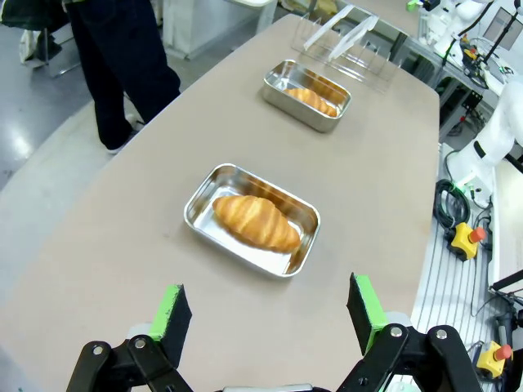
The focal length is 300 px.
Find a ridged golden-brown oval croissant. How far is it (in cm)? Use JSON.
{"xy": [253, 218], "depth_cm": 43.6}
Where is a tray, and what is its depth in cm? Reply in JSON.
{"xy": [227, 179], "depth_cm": 48.4}
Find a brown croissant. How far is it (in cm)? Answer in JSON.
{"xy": [306, 95], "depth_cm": 61.3}
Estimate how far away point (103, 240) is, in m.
0.412
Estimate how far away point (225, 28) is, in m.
2.172
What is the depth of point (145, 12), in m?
0.654
